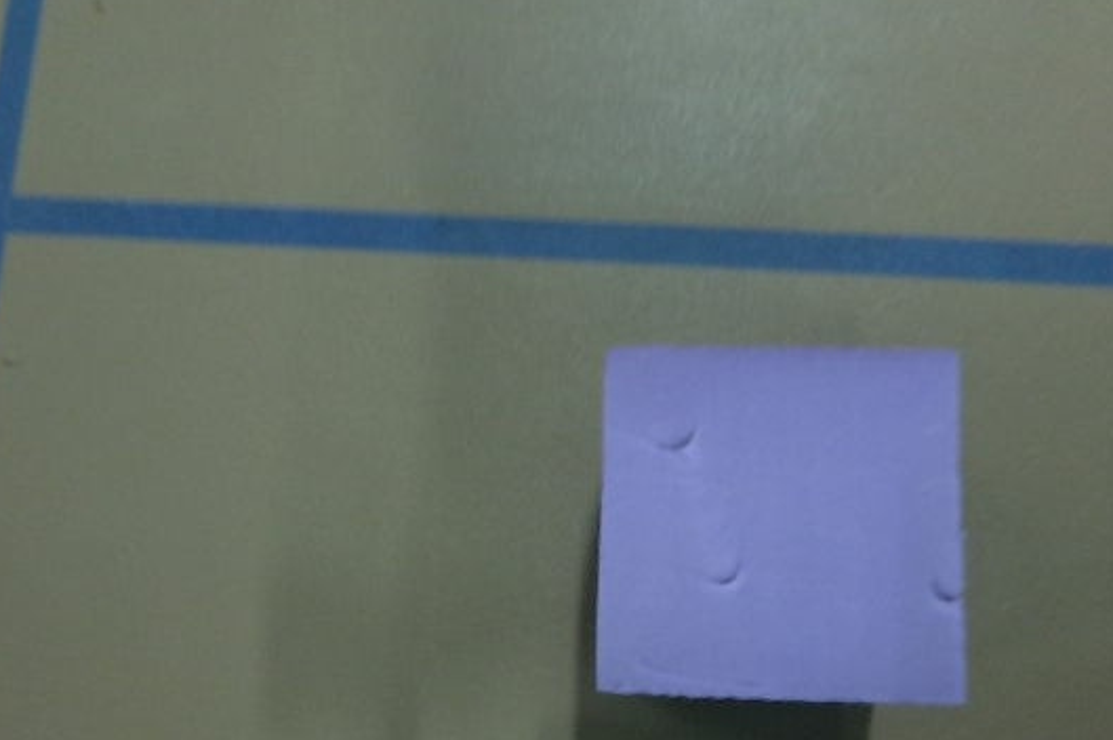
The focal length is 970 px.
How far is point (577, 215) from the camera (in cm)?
26.6
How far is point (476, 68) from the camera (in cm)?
27.5
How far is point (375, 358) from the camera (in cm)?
26.6
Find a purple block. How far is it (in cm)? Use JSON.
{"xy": [783, 545], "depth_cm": 18.5}
